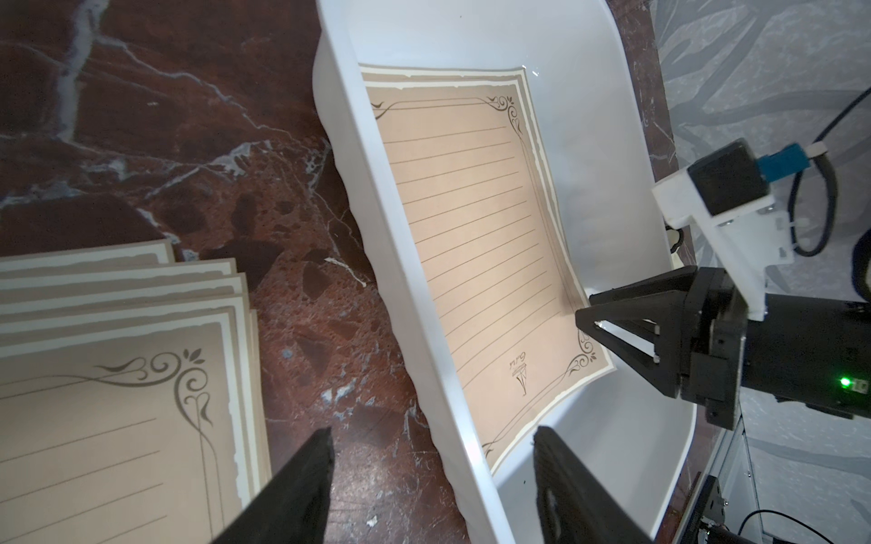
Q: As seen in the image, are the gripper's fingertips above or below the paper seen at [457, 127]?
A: below
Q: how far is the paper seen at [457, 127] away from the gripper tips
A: 19.6 centimetres
